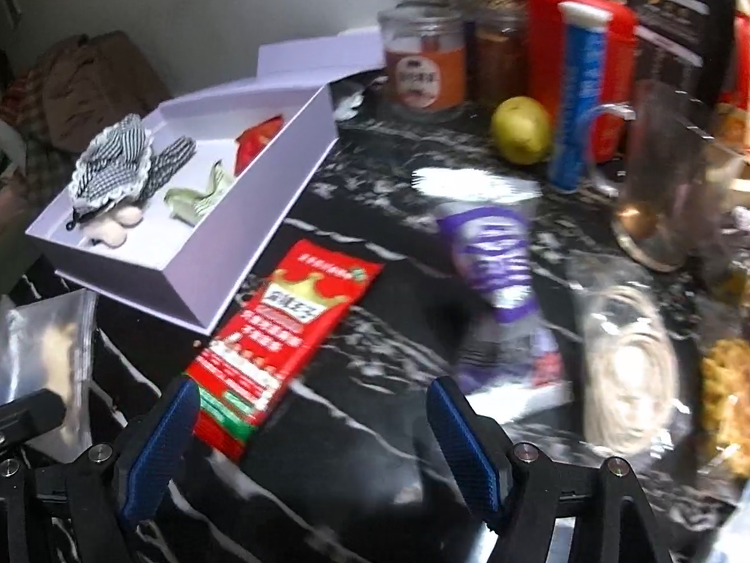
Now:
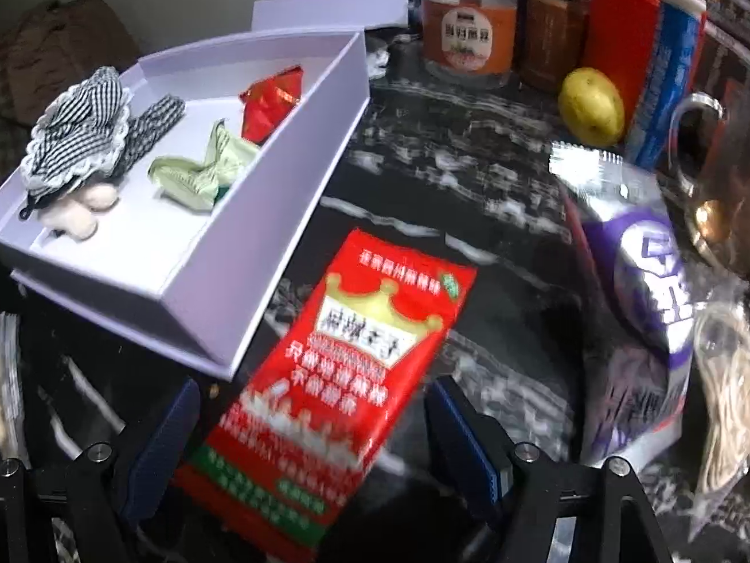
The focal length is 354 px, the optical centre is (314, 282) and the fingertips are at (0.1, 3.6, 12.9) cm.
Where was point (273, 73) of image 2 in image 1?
[260, 121]
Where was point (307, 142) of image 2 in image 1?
[274, 174]
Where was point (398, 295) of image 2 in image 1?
[320, 281]
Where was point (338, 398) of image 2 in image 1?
[269, 343]
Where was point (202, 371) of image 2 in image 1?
[190, 332]
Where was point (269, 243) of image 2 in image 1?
[241, 248]
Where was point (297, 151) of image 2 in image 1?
[265, 181]
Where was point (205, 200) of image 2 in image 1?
[203, 219]
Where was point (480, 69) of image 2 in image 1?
[430, 107]
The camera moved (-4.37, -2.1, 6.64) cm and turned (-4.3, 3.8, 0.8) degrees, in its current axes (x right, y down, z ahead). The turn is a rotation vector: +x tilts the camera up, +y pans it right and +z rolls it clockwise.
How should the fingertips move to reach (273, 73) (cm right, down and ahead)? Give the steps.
In image 1: (260, 121)
Lens distortion: significant, but it mostly cancels in the depth
With the camera's turn undone = (260, 121) rotated by (4.3, -3.8, -0.8) degrees = (231, 86)
Disparity in x = 231 - 273 = -42 px
Pixels from centre = 231 - 314 = -83 px
Depth = (focal length * move right - pixels from centre * move ahead) / disparity = (354 * (-4.37) - (-83) * 6.64) / (-42) = (-1546.98 - (-551.12)) / (-42) = -995.86 / (-42) = 23.7 cm
Right of the camera ~ -3.2 cm
Down from the camera ~ -16.0 cm
From the fingertips = (right, down, depth) - fingertips = (-3.2, -16.0, 23.7) - (0.1, 3.6, 12.9) = (-3.3, -19.6, 10.8) cm
Is that point where the fingertips would close? no
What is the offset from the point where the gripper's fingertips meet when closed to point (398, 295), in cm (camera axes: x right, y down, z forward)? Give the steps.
In image 1: (320, 281)
Lens distortion: small
With the camera's turn undone = (320, 281) rotated by (4.3, -3.8, -0.8) degrees = (296, 254)
Disparity in x = 296 - 398 = -102 px
Pixels from centre = 296 - 314 = -18 px
Depth = (focal length * move right - pixels from centre * move ahead) / disparity = (354 * (-4.37) - (-18) * 6.64) / (-102) = (-1546.98 - (-119.52)) / (-102) = -1427.46 / (-102) = 14.0 cm
Right of the camera = (x - centre x) * depth / focal length = (398 - 314) * 14.0 / 354 = 3.3 cm
Down from the camera = (y - centre y) * depth / focal length = (295 - 282) * 14.0 / 354 = 0.5 cm
From the fingertips = (right, down, depth) - fingertips = (3.3, 0.5, 14.0) - (0.1, 3.6, 12.9) = (3.2, -3.1, 1.1) cm
Is that point where the fingertips would close? no
